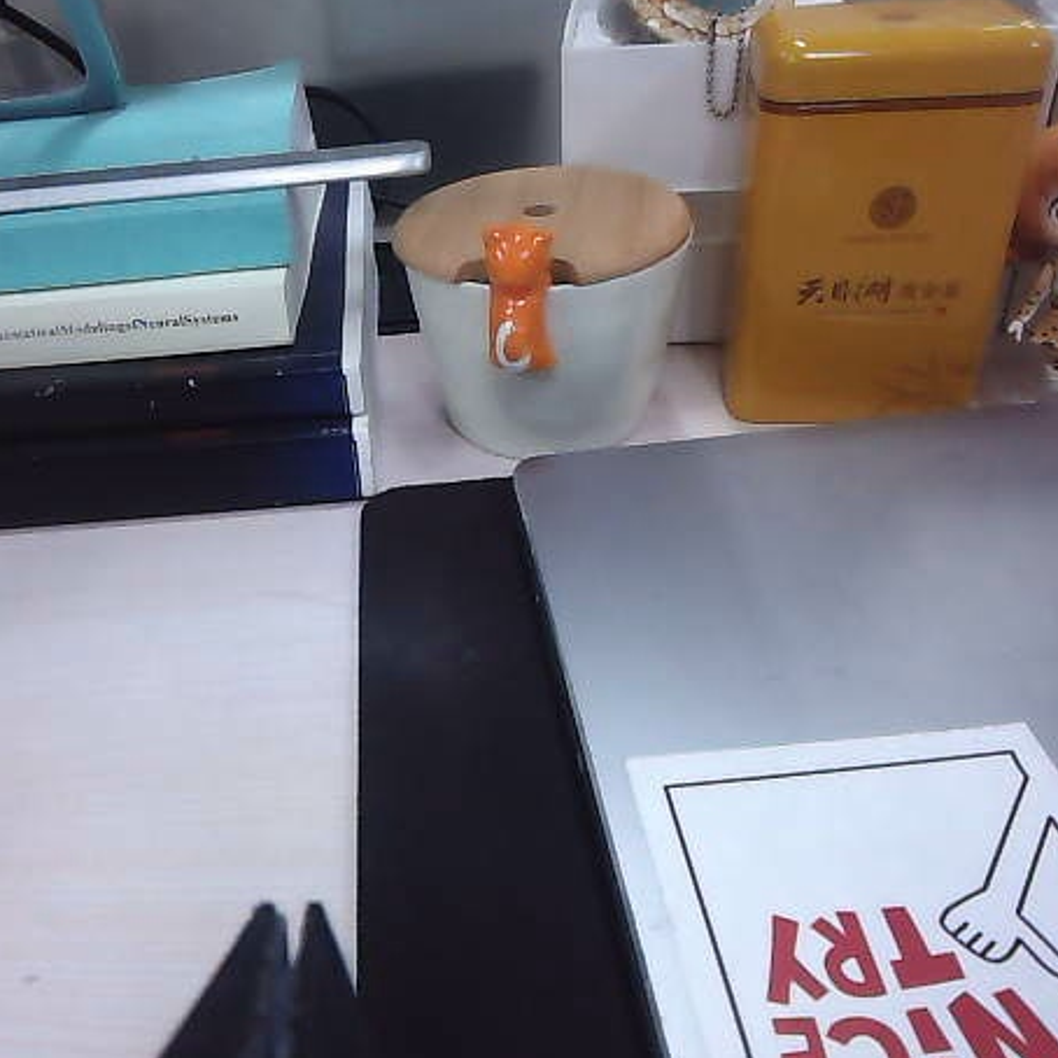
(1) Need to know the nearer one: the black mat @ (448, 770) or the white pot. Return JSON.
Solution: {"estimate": "black mat"}
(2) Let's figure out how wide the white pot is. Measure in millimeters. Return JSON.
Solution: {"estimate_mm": 88}
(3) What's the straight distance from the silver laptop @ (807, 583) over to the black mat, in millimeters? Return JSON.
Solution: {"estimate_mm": 114}
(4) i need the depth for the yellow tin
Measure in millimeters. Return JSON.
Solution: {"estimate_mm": 332}
